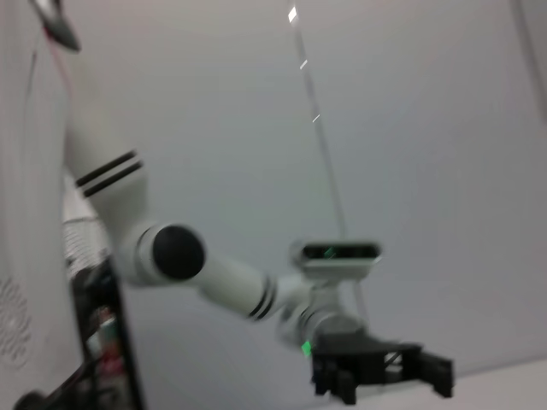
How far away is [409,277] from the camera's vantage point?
931mm

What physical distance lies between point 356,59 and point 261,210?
1.053ft

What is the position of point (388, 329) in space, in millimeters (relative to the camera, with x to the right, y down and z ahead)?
(194, 220, 925)

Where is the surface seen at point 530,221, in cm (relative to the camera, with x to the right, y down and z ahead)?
(44.8, 2.8, 93.3)

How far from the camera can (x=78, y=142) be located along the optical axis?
0.490m

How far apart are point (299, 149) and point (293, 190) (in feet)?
0.240

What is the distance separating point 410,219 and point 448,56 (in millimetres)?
298

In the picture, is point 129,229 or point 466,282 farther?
point 466,282

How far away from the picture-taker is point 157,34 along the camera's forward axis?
36.54 inches

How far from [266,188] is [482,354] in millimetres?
486

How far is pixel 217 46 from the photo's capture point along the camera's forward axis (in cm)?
92.9

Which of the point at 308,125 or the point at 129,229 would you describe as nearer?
the point at 129,229

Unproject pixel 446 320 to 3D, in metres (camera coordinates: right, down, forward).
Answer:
(0.298, 0.205, 0.930)

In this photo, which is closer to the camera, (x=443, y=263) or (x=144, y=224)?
(x=144, y=224)

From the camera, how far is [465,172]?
3.055 feet

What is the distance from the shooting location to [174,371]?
0.921m

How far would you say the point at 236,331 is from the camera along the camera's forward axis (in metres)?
0.930

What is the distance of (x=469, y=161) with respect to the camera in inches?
36.64

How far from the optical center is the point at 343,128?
3.053ft

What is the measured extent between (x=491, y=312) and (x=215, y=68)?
2.158ft

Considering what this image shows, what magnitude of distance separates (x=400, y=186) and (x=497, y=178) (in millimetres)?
173
